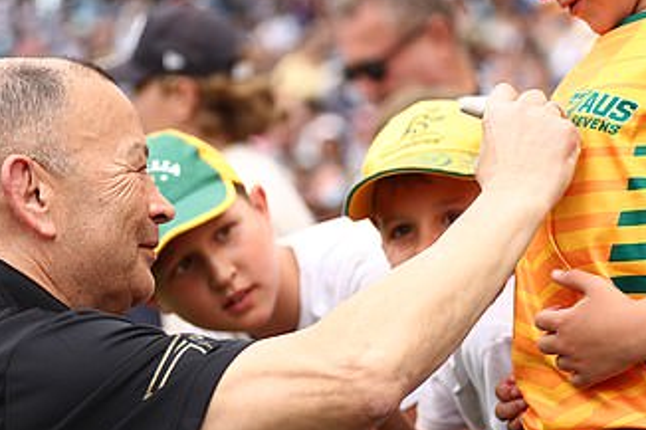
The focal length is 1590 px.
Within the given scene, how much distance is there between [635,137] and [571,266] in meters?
0.19

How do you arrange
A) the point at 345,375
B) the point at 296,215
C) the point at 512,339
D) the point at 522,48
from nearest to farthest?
the point at 345,375
the point at 512,339
the point at 296,215
the point at 522,48

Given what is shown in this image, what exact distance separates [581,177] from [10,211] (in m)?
0.78

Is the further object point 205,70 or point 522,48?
point 522,48

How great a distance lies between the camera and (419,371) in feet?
6.38

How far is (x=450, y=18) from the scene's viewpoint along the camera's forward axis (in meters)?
4.47

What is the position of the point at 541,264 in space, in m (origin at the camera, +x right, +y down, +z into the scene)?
(0.30, 0.07, 2.17)

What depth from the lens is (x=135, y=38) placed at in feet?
15.3

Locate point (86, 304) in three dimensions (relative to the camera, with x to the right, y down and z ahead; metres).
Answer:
(-0.34, 0.13, 2.30)

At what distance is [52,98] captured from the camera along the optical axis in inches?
87.0

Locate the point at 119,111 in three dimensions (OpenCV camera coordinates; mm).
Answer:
(-289, -147, 2268)

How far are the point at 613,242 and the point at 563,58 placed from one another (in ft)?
32.9

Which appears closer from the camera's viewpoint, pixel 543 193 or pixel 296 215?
pixel 543 193

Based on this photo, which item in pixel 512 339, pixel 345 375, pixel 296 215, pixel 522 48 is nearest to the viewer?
pixel 345 375

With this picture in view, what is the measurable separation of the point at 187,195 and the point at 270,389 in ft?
3.07

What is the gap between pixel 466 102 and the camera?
7.33 ft

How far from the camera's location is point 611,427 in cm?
200

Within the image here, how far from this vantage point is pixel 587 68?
87.4 inches

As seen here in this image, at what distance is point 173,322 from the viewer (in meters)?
3.59

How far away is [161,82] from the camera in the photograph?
433cm

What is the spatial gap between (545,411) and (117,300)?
65 centimetres

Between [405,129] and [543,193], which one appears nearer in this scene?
[543,193]

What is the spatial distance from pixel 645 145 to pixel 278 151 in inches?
411
